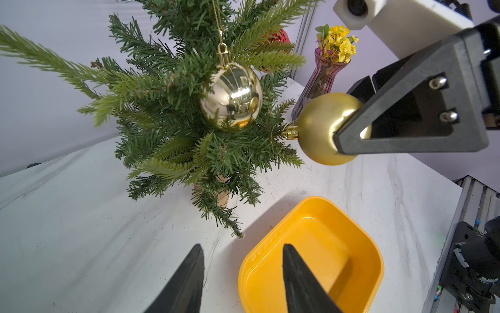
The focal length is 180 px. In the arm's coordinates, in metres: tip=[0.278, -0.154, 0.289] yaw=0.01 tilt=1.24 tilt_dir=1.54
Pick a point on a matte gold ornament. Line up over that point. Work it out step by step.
Matte gold ornament: pixel (319, 130)
Spot straight below the gripper: (230, 308)
Gap right in the image: about 0.055 m
Gap up in the image: about 0.077 m
Image right, in the arm's axes = (cos(yaw), sin(yaw)) = (cos(0.01), sin(0.01)) = (1.000, 0.010)
Image up, in the arm's axes = (-sin(yaw), cos(yaw)) = (-0.010, 1.000)
Move = gap right * image right + gap up * image up = 0.055 * (1.000, 0.010) + 0.077 * (-0.010, 1.000) = (0.054, 0.078) m
Target = tip + move = (0.278, -0.154) + (0.054, 0.078) = (0.332, -0.076) m
Distance to move = sqrt(0.054^2 + 0.078^2) = 0.095 m
Lined up already (within 0.02 m)? 0.095 >= 0.02, so no
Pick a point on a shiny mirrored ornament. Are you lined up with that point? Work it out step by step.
Shiny mirrored ornament: pixel (231, 97)
Spot straight below the gripper: (230, 308)
Gap right in the image: about -0.015 m
Gap up in the image: about 0.101 m
Image right, in the arm's axes = (cos(yaw), sin(yaw)) = (cos(0.01), sin(0.01)) = (1.000, 0.010)
Image up, in the arm's axes = (-sin(yaw), cos(yaw)) = (-0.010, 1.000)
Move = gap right * image right + gap up * image up = -0.015 * (1.000, 0.010) + 0.101 * (-0.010, 1.000) = (-0.016, 0.101) m
Target = tip + move = (0.278, -0.154) + (-0.016, 0.101) = (0.262, -0.053) m
Distance to move = sqrt((-0.016)^2 + 0.101^2) = 0.102 m
Lined up (within 0.02 m)? 0.102 >= 0.02, so no
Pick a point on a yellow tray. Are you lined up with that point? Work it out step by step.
Yellow tray: pixel (375, 260)
Spot straight below the gripper: (230, 308)
Gap right in the image: about 0.246 m
Gap up in the image: about 0.056 m
Image right, in the arm's axes = (cos(yaw), sin(yaw)) = (cos(0.01), sin(0.01)) = (1.000, 0.010)
Image up, in the arm's axes = (-sin(yaw), cos(yaw)) = (-0.010, 1.000)
Move = gap right * image right + gap up * image up = 0.246 * (1.000, 0.010) + 0.056 * (-0.010, 1.000) = (0.245, 0.058) m
Target = tip + move = (0.278, -0.154) + (0.245, 0.058) = (0.523, -0.096) m
Distance to move = sqrt(0.245^2 + 0.058^2) = 0.252 m
Lined up (within 0.02 m)? 0.252 >= 0.02, so no
